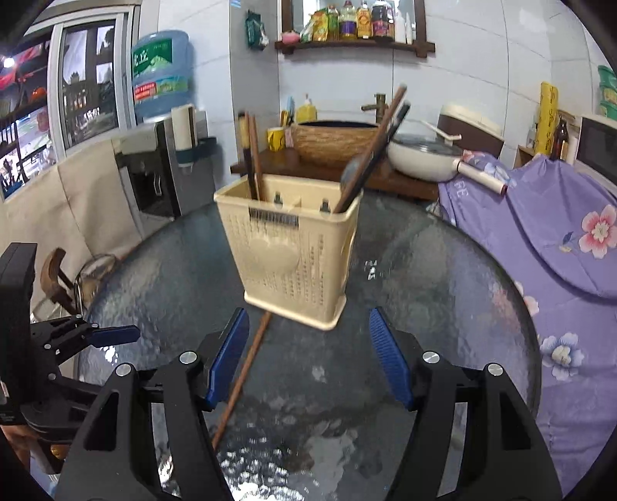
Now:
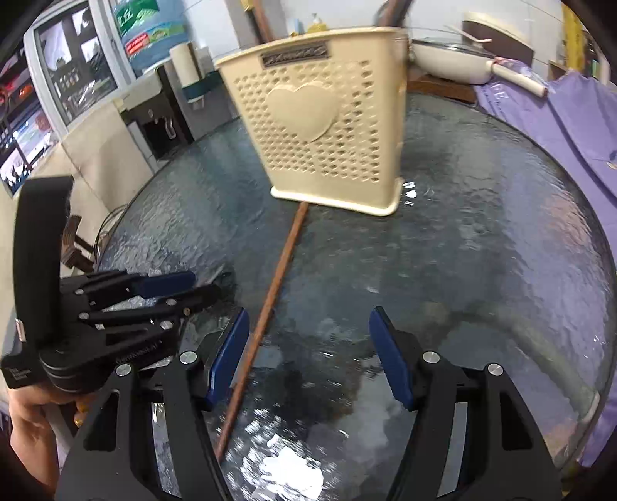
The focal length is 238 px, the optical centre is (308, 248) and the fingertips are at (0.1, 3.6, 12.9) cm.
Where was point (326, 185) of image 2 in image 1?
[286, 301]
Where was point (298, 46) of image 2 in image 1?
[276, 213]
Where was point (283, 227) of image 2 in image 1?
[252, 326]
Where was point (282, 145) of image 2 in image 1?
[256, 270]
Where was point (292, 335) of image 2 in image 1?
[260, 404]
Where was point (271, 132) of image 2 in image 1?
[249, 261]
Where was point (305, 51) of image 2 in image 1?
[280, 217]
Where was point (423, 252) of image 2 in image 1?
[361, 353]
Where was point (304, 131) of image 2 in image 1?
[273, 267]
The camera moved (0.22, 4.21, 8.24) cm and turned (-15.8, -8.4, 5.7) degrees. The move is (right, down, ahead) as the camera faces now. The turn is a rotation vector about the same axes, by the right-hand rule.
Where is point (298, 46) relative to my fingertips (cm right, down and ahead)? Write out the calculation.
In image 1: (276, 213)
Lens distortion: too large to triangulate
Depth by eye ≈ 10.9 cm
Right of the camera ≈ -0.6 cm
Down from the camera ≈ -12.7 cm
Offset = (right, down, depth) - fingertips = (-0.6, -12.7, 10.9) - (0.1, 3.6, 12.9) = (-0.7, -16.3, -2.0) cm
Between the fingers? no
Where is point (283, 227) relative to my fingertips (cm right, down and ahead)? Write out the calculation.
In image 1: (252, 326)
Lens distortion: too large to triangulate
Depth by eye ≈ 22.3 cm
Right of the camera = (x - centre x) · depth / focal length = (283 - 308) · 22.3 / 238 = -2.3 cm
Down from the camera = (y - centre y) · depth / focal length = (227 - 248) · 22.3 / 238 = -2.0 cm
Offset = (right, down, depth) - fingertips = (-2.3, -2.0, 22.3) - (0.1, 3.6, 12.9) = (-2.4, -5.6, 9.4) cm
Between the fingers? no
